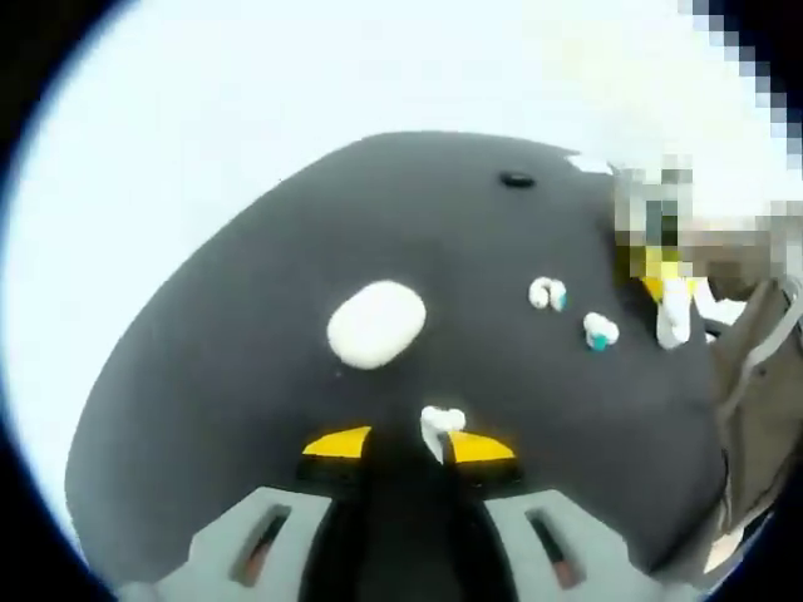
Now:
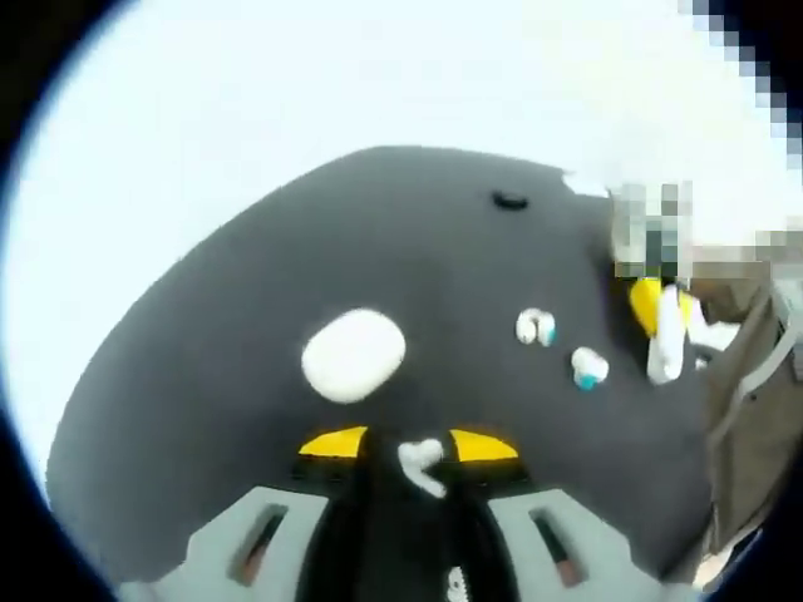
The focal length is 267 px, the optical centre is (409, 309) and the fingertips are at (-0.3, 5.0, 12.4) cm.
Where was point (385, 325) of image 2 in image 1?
[406, 294]
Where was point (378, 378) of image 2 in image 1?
[399, 343]
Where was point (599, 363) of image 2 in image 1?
[609, 326]
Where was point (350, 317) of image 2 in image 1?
[372, 288]
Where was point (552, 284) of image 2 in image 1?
[560, 256]
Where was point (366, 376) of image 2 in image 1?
[388, 342]
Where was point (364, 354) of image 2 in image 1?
[385, 321]
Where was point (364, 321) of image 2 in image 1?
[385, 291]
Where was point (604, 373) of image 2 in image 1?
[615, 335]
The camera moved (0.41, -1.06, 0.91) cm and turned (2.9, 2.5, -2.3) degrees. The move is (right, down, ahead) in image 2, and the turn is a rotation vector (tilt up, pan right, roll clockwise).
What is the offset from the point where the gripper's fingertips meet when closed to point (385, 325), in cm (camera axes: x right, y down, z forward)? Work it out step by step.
Same point in image 1: (406, 294)
Lens distortion: small
Corrected for the turn = (406, 294) rotated by (-2.9, -2.5, 2.3) degrees = (395, 307)
Disparity in y = 307 - 325 = -18 px
Pixels from centre = 307 - 309 = -2 px
Depth = (focal length * move down - pixels from centre * move ahead) / disparity = (267 * (-1.06) - (-2) * 0.91) / (-18) = (-283.02 - (-1.82)) / (-18) = -281.2 / (-18) = 15.6 cm
Right of the camera = (x - centre x) * depth / focal length = (385 - 409) * 15.6 / 267 = -1.4 cm
Down from the camera = (y - centre y) * depth / focal length = (325 - 309) * 15.6 / 267 = 0.9 cm
Offset = (right, down, depth) - fingertips = (-1.4, 0.9, 15.6) - (-0.3, 5.0, 12.4) = (-1.1, -4.1, 3.2) cm
Would the fingertips close on that exact spot? no
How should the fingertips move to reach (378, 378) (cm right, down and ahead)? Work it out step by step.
Same point in image 1: (399, 343)
Lens distortion: small
Corrected for the turn = (399, 343) rotated by (-2.9, -2.5, 2.3) degrees = (386, 356)
Disparity in y = 356 - 378 = -22 px
Pixels from centre = 356 - 309 = 47 px
Depth = (focal length * move down - pixels from centre * move ahead) / disparity = (267 * (-1.06) - 47 * 0.91) / (-22) = (-283.02 - 42.77) / (-22) = -325.79 / (-22) = 14.8 cm
Right of the camera = (x - centre x) * depth / focal length = (378 - 409) * 14.8 / 267 = -1.7 cm
Down from the camera = (y - centre y) * depth / focal length = (378 - 309) * 14.8 / 267 = 3.8 cm
Offset = (right, down, depth) - fingertips = (-1.7, 3.8, 14.8) - (-0.3, 5.0, 12.4) = (-1.4, -1.2, 2.4) cm
Would the fingertips close on that exact spot? no
